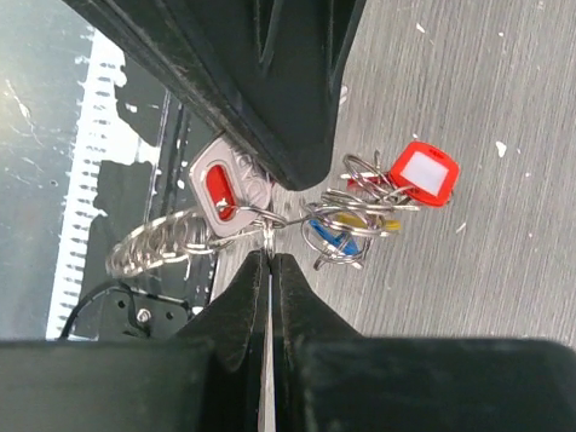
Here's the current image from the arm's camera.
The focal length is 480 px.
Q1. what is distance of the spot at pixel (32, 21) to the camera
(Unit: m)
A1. roughly 0.369 metres

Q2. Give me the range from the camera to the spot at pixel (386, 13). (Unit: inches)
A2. roughly 13.8 inches

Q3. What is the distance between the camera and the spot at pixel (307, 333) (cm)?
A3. roughly 8.4 centimetres

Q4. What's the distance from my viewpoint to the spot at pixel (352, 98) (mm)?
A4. roughly 357 millimetres

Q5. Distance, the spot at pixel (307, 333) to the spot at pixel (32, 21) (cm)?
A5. roughly 39.4 centimetres

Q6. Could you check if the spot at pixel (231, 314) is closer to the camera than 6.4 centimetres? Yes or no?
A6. no

